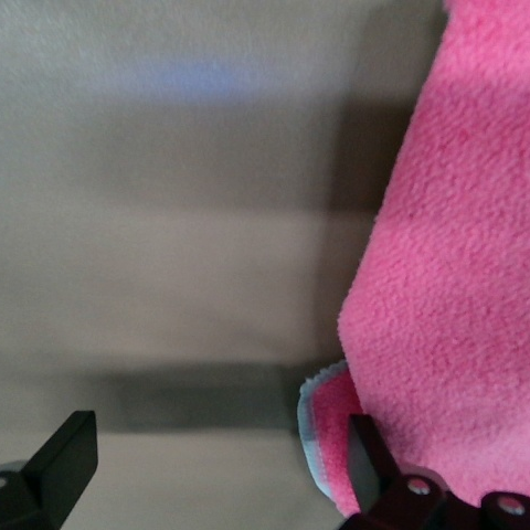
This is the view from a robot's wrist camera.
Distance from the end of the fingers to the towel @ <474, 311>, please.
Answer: About 3.9 in
